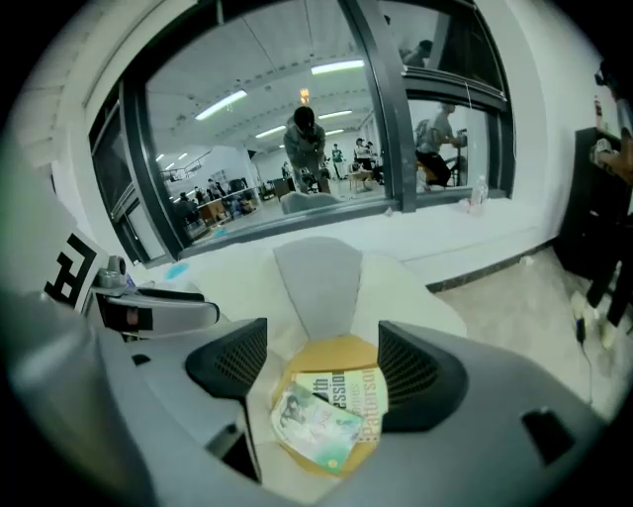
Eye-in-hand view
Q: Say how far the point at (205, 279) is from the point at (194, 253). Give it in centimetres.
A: It's about 88.0 centimetres.
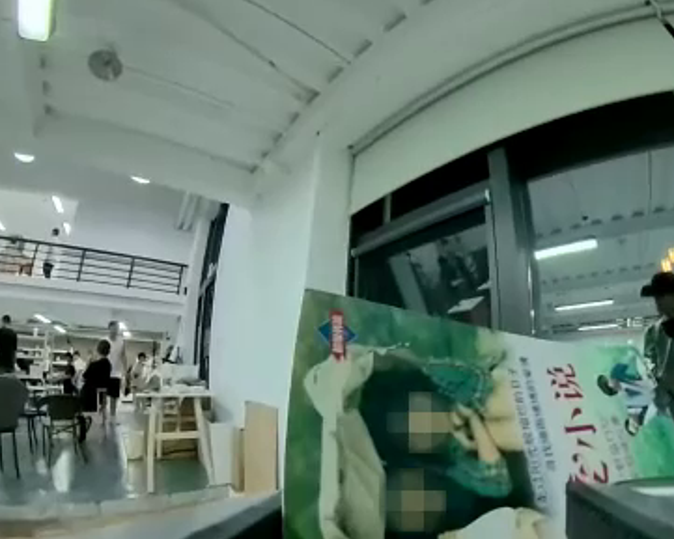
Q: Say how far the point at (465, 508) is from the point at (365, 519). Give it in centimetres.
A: It's about 3.8 centimetres.
